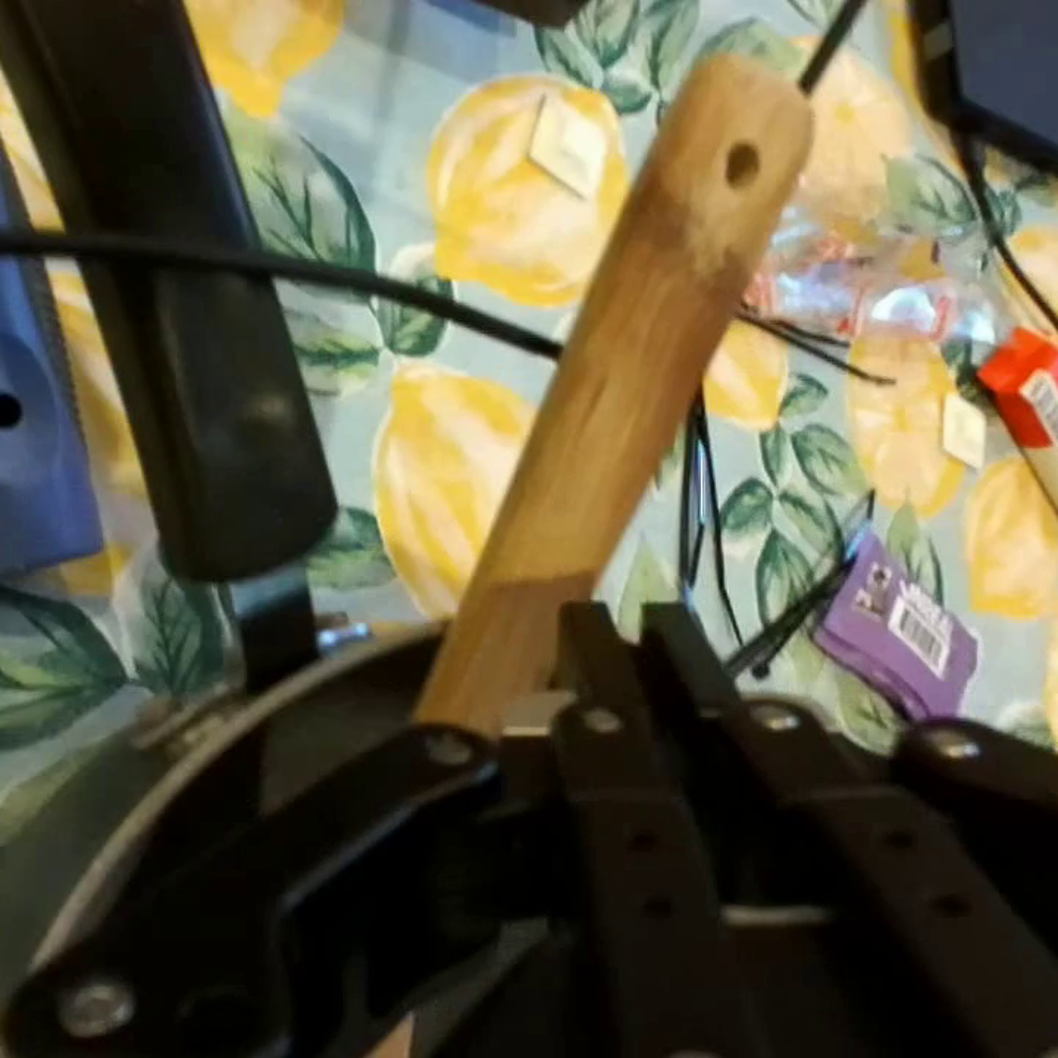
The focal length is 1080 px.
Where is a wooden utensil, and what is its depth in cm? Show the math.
Position in the image: (612, 391)
Edges: (554, 375), (677, 431)
Size in pixels = sqrt((677 - 554)**2 + (431 - 375)**2) = 135 px
Real size ~ 2.2 cm
Distance from the camera = focal length * real size / size in pixels = 1080 * 2.2 / 135 = 17.6 cm
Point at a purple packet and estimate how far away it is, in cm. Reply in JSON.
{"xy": [897, 631], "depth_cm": 36.7}
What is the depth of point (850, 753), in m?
0.121
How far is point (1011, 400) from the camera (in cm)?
43.0
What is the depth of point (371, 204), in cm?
28.9
